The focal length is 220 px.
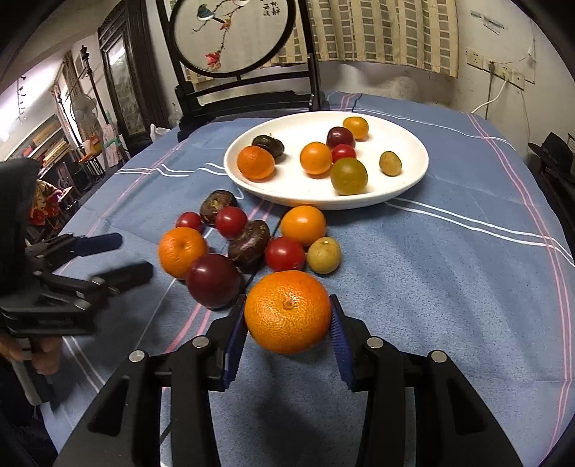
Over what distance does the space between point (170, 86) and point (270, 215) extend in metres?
1.697

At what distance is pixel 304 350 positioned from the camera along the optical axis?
96 mm

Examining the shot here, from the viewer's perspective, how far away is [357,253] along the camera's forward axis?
0.576ft

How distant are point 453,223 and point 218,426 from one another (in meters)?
0.263

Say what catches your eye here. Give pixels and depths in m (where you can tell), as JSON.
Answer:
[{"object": "large orange mandarin", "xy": [288, 311], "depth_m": 0.094}, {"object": "round embroidered screen", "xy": [230, 36]}]

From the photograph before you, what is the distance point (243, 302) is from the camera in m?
0.109

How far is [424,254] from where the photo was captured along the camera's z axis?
0.532 ft

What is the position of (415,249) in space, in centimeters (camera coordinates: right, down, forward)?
(10.8, 0.5, 16.7)

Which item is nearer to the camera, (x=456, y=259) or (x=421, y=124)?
(x=456, y=259)

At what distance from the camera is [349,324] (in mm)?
88

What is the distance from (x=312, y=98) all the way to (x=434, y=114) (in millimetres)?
313

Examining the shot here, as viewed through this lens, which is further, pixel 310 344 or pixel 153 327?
pixel 153 327

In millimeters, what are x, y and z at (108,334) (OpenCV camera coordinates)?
(-178, 89, 150)

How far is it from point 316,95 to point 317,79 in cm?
3.6

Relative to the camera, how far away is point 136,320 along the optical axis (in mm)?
159

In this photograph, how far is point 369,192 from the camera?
0.216 m

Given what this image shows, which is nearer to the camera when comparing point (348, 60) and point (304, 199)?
point (304, 199)

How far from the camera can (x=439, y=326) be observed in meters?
0.121
